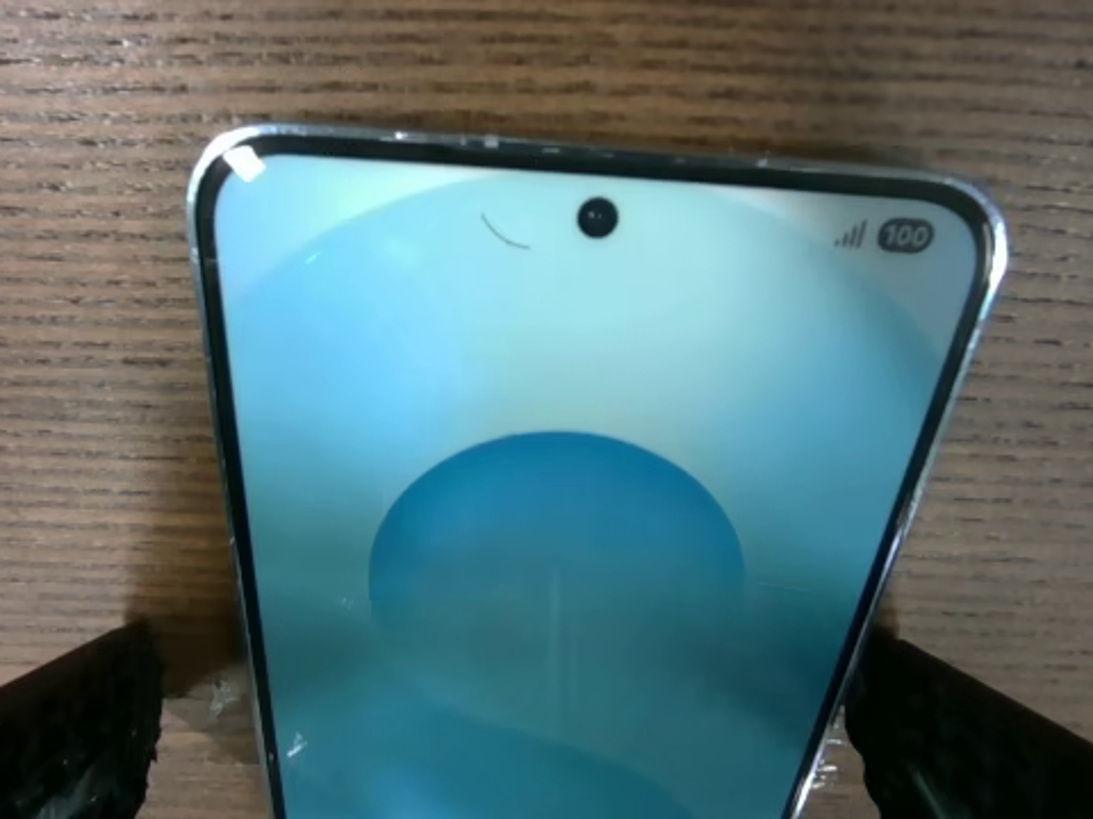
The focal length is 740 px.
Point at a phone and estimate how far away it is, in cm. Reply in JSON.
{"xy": [590, 360], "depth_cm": 7.0}
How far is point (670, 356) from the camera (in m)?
0.070
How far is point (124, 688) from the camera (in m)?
0.087
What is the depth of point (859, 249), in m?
0.066
